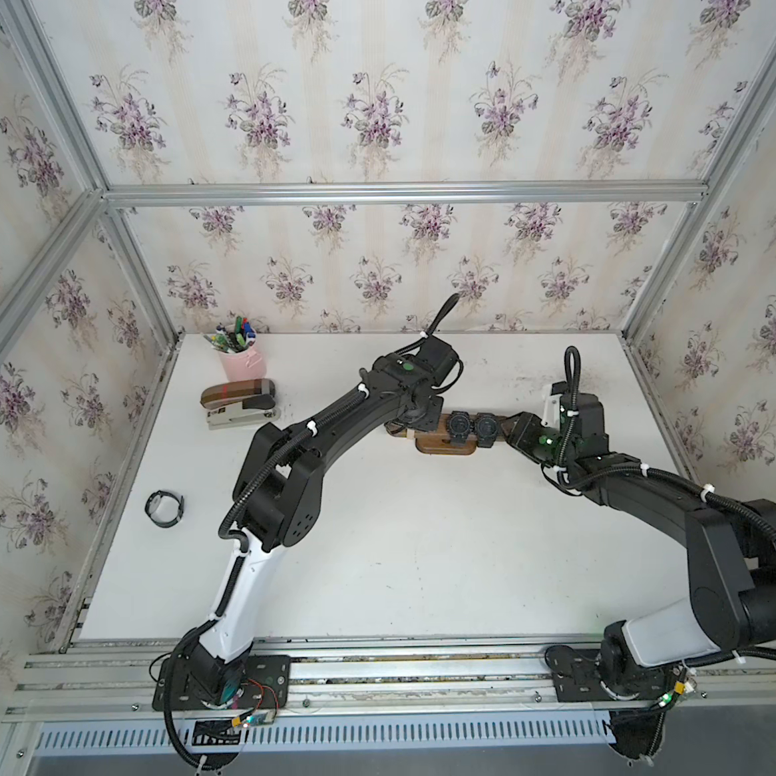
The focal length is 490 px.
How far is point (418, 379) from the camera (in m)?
0.681
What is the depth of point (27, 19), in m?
0.727
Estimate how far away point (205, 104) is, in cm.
85.7
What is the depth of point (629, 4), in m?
0.762
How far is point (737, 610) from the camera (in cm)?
43.9
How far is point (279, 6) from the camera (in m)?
0.759
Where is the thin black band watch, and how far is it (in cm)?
(152, 501), 90.0 cm
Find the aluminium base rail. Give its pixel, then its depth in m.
(486, 673), 0.758 m
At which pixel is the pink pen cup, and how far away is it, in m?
(247, 365), 1.047 m
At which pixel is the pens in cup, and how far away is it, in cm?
(237, 339), 103.4 cm
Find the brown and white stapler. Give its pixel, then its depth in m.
(243, 402), 1.020 m
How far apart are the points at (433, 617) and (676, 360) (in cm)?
78.3
